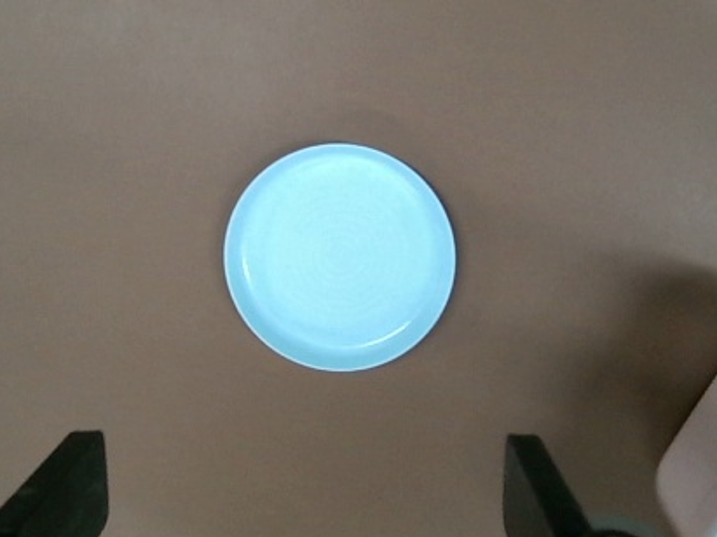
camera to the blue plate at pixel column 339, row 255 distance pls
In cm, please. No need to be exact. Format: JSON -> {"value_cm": 56}
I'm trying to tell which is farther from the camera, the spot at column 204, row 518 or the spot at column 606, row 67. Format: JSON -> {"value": "spot at column 204, row 518"}
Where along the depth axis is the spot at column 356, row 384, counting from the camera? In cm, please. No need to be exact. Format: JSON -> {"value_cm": 59}
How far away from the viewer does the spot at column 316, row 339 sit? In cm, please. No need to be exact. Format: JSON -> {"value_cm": 57}
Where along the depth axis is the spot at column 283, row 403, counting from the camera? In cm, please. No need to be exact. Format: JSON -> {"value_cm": 59}
